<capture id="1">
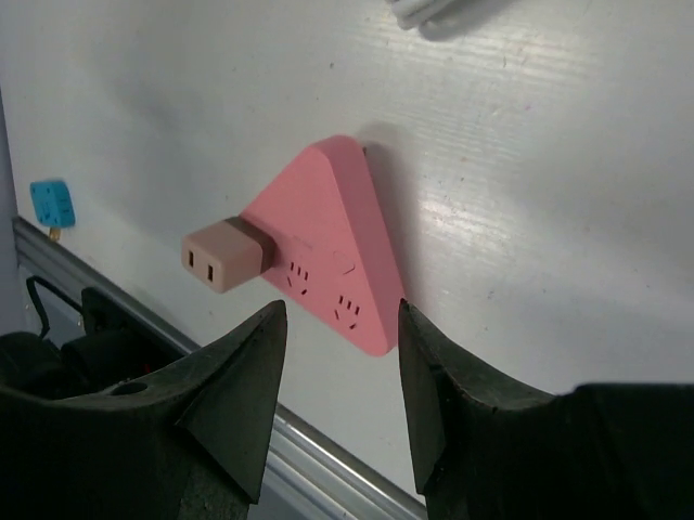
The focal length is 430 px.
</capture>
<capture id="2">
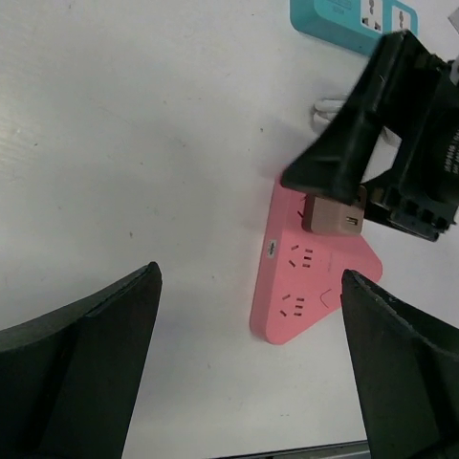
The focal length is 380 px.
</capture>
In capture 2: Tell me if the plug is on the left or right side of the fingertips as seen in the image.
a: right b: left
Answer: a
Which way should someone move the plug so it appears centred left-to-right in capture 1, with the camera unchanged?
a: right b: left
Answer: a
